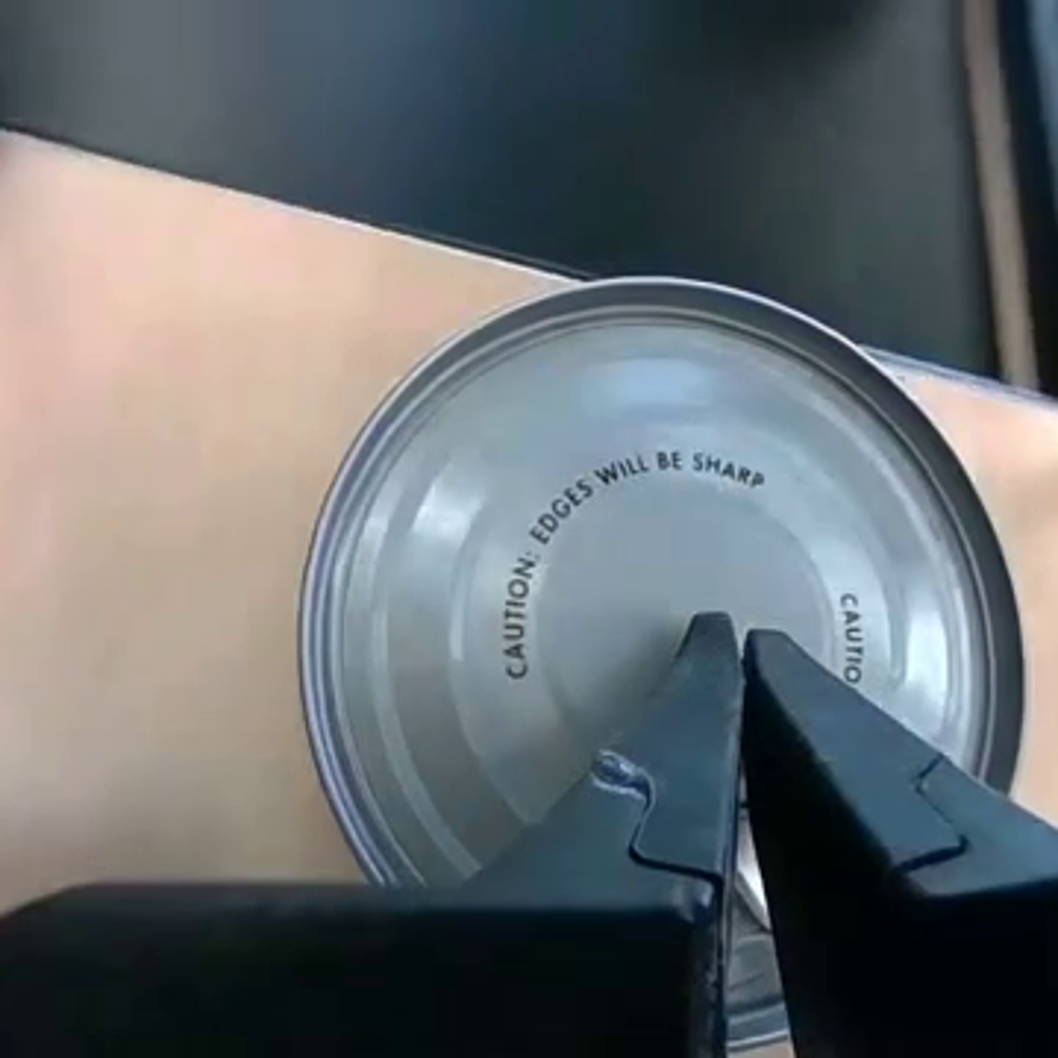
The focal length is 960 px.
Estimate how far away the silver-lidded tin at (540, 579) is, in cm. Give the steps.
Real span ≈ 8.2 cm
Opposite edges: (301, 621), (979, 503)
Apparent span = sqrt((979 - 301)^2 + (621 - 503)^2) = 688 px
Distance = focal length * real span / apparent span = 960 * 8.2 / 688 = 11.4 cm
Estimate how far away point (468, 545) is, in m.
0.109
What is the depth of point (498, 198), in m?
0.173
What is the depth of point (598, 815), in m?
0.066
